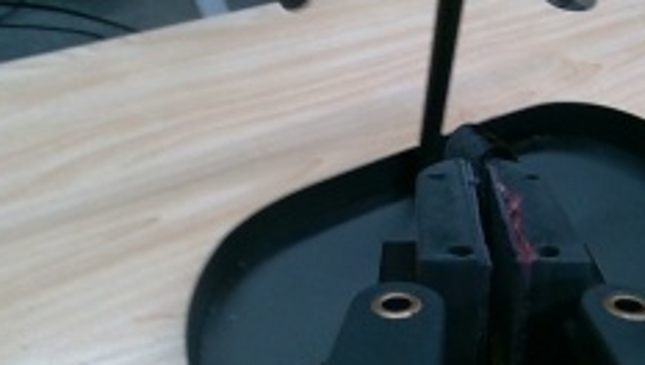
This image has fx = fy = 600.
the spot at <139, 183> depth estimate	36.4 cm
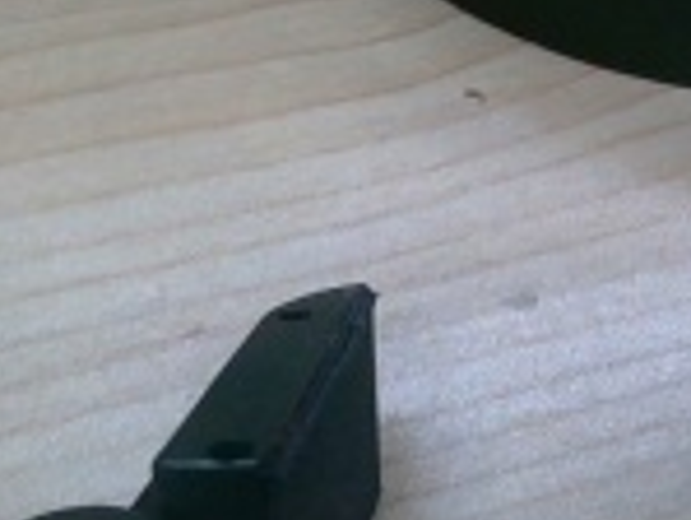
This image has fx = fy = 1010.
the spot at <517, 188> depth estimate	12.5 cm
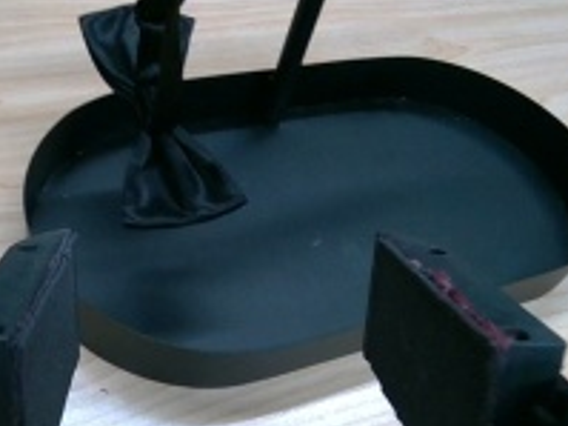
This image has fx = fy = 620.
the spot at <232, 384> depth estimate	24.2 cm
